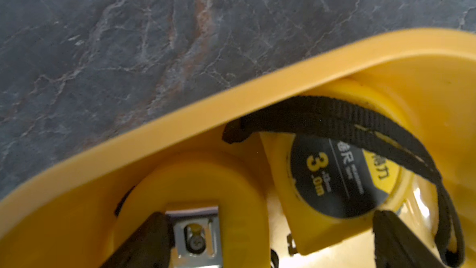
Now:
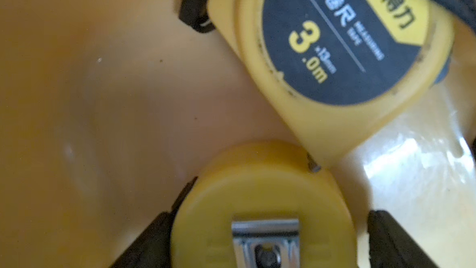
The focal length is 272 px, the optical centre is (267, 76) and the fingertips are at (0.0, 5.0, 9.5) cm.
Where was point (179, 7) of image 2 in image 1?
[223, 133]
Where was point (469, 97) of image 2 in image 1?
[430, 202]
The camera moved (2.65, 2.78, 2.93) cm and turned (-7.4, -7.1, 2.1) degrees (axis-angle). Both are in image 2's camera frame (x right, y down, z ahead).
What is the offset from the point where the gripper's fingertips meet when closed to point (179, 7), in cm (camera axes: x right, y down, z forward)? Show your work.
In image 1: (223, 133)
Lens distortion: small, but non-square pixels can throw off triangulation
Depth ≈ 9.1 cm
Right of the camera = (x - centre x) × depth / focal length = (179 - 267) × 9.1 / 272 = -2.9 cm
Down from the camera = (y - centre y) × depth / focal length = (7 - 76) × 9.1 / 272 = -2.3 cm
From the fingertips = (right, down, depth) - fingertips = (-2.9, -2.3, 9.1) - (0.0, 5.0, 9.5) = (-2.9, -7.3, -0.4) cm
Would closing now pinch that exact spot? no
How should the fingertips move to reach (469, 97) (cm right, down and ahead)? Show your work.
In image 1: (430, 202)
Lens distortion: small, but non-square pixels can throw off triangulation
Depth ≈ 9.5 cm
Right of the camera = (x - centre x) × depth / focal length = (469 - 267) × 9.5 / 272 = 7.1 cm
Down from the camera = (y - centre y) × depth / focal length = (97 - 76) × 9.5 / 272 = 0.7 cm
From the fingertips = (right, down, depth) - fingertips = (7.1, 0.7, 9.5) - (0.0, 5.0, 9.5) = (7.1, -4.3, 0.0) cm
Would closing now pinch that exact spot? no
